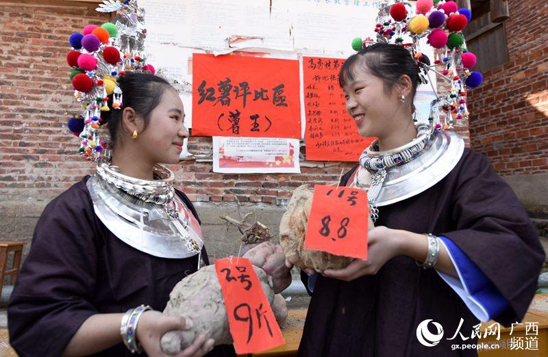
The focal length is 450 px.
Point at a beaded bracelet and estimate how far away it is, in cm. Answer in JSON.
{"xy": [132, 327], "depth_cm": 85.7}
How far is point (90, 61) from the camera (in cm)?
110.8
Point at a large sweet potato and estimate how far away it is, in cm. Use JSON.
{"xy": [208, 308], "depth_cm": 90.7}
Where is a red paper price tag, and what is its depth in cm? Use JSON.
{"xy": [247, 307], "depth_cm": 92.2}
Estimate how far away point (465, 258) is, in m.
0.876
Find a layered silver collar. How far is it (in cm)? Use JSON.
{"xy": [145, 217], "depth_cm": 109.7}
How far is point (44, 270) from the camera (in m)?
0.889
